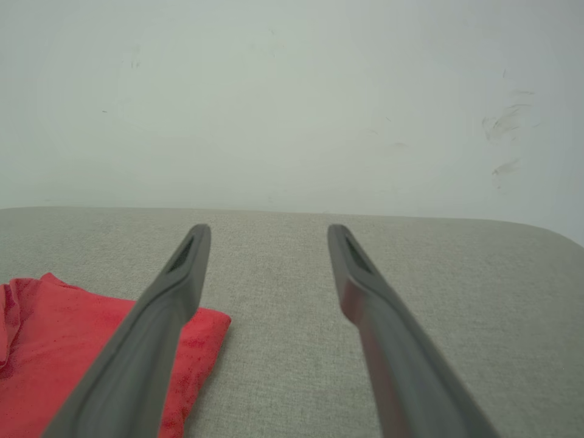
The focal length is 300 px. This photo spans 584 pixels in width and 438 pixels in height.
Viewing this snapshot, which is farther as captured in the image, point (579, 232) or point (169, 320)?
point (579, 232)

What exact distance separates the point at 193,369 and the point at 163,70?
2.001 feet

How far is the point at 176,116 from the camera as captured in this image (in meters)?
0.64

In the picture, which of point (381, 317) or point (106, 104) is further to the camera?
point (106, 104)

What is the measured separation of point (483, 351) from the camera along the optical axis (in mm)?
250

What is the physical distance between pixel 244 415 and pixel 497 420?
17.0 cm

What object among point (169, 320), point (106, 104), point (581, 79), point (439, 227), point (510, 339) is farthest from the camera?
point (106, 104)

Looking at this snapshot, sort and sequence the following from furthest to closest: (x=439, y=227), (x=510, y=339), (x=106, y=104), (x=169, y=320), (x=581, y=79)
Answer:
(x=106, y=104), (x=581, y=79), (x=439, y=227), (x=510, y=339), (x=169, y=320)

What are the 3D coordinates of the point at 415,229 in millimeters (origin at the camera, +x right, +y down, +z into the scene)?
(176, 14, 442)

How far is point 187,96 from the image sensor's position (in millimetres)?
617

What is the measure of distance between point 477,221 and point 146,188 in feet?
2.33

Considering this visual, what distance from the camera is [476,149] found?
605mm

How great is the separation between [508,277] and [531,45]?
17.31 inches

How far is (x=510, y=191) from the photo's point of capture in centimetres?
63.4

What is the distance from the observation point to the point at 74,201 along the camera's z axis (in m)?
0.78

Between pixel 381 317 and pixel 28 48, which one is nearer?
pixel 381 317

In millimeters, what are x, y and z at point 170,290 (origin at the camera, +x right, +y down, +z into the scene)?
(-32, 18, 75)

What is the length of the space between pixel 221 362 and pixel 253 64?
0.55 meters

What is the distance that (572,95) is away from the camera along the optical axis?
54.4 centimetres

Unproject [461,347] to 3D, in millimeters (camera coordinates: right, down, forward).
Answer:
(138, 105, 253)

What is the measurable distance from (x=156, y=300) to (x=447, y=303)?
0.30 meters

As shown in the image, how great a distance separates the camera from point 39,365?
0.19 meters

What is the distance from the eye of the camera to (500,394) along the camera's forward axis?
218mm
